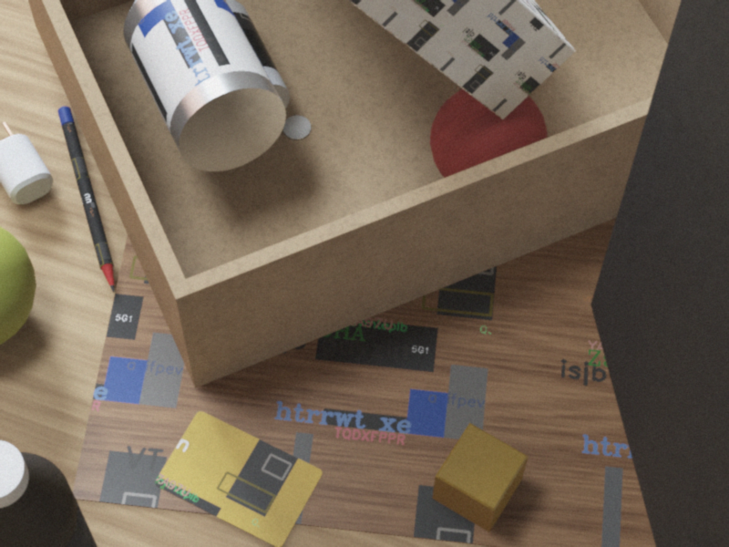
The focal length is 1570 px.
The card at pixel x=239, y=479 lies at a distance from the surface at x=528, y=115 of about 11.2in.
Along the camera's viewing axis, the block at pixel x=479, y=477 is 35.3in out.
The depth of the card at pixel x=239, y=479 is 36.8in.
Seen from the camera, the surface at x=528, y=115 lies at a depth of 38.4in.
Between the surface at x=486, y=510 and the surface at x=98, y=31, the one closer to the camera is the surface at x=486, y=510.
